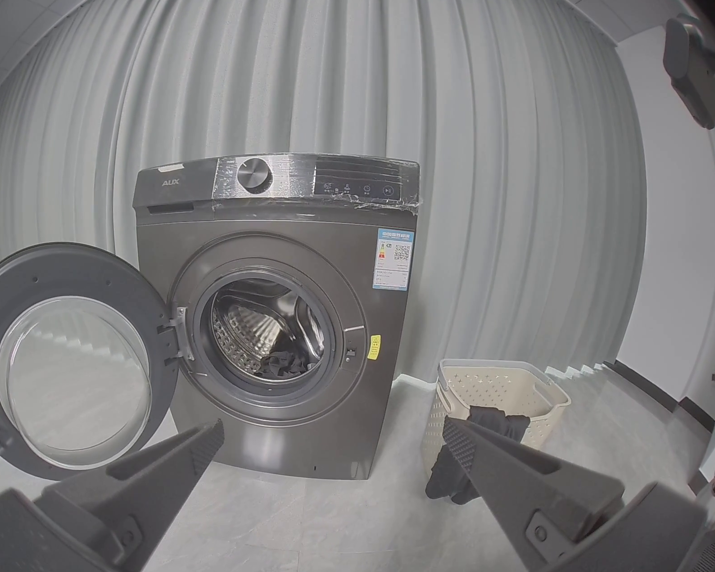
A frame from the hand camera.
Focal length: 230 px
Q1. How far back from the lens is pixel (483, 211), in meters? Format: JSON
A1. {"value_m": 0.996}

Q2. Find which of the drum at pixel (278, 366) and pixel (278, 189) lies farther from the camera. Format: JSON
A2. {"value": "drum at pixel (278, 366)"}

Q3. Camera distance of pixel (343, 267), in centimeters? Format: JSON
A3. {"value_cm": 43.0}

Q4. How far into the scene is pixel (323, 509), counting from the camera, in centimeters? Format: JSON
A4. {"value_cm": 47.3}

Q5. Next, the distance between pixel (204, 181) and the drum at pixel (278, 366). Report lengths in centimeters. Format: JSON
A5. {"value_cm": 50.3}

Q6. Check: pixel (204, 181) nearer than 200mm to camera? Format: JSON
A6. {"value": false}

